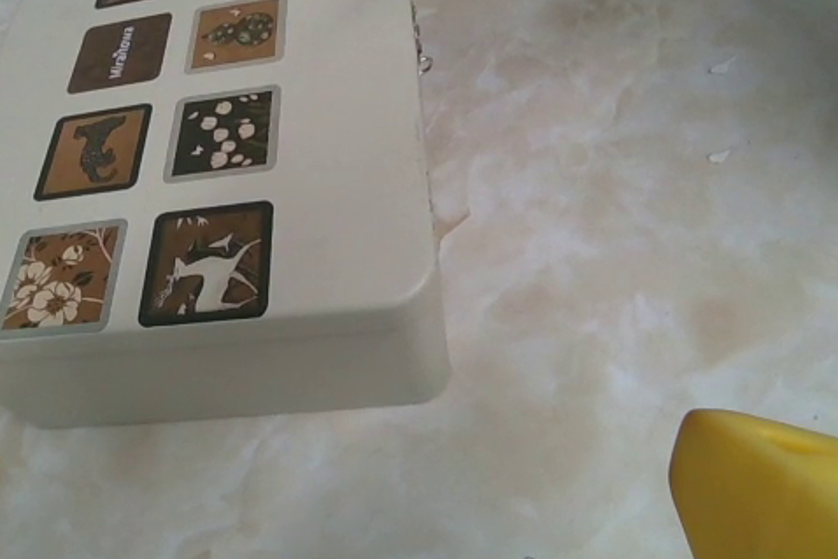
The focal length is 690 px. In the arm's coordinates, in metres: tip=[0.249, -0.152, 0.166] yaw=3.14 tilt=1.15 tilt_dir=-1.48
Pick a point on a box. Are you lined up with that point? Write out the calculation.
Box: pixel (181, 225)
Spot straight below the gripper: below the picture
Gap right in the picture ≈ -0.062 m
Gap up in the picture ≈ 0.096 m
Picture right, in the arm's axes = (cos(yaw), sin(yaw)) = (cos(3.14), sin(3.14)) = (-1.000, 0.002)
Picture up, in the arm's axes = (-sin(yaw), cos(yaw)) = (-0.002, -1.000)
Move = gap right * picture right + gap up * picture up = -0.062 * (-1.000, 0.002) + 0.096 * (-0.002, -1.000) = (0.062, -0.096) m
Goal = tip + move = (0.249, -0.152) + (0.062, -0.096) = (0.311, -0.248) m
Length of the move = sqrt(0.062^2 + (-0.096)^2) = 0.114 m
Lined up (within 0.02 m)? 0.114 >= 0.02, so no
